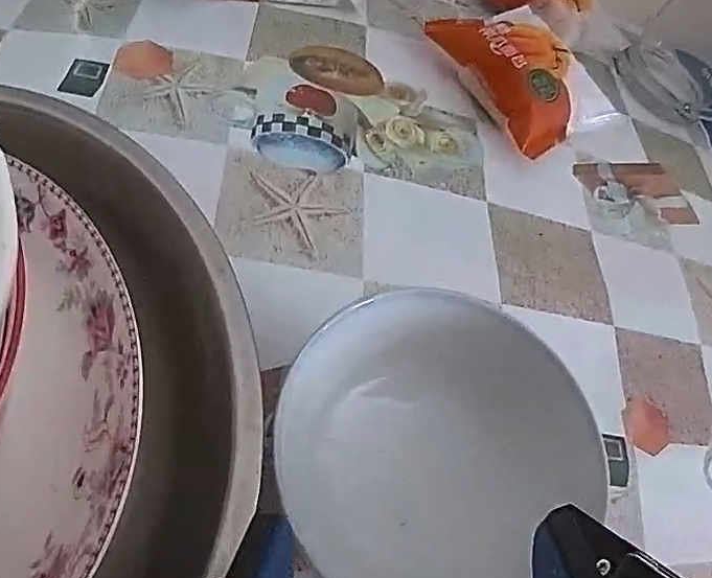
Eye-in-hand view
From the lens, pixel (3, 368) is about one hundred seventeen millimetres away.
Pixel (9, 526) and pixel (668, 317) sit about three hundred twenty-five millimetres from each other.
Pixel (283, 398) appears at a camera distance of one hundred seventy-eight millimetres.
Between pixel (576, 51) and pixel (534, 215), the nearer to the camera turns out to be pixel (534, 215).
Measured from the camera, the farther of pixel (668, 317) and pixel (14, 567) is pixel (668, 317).
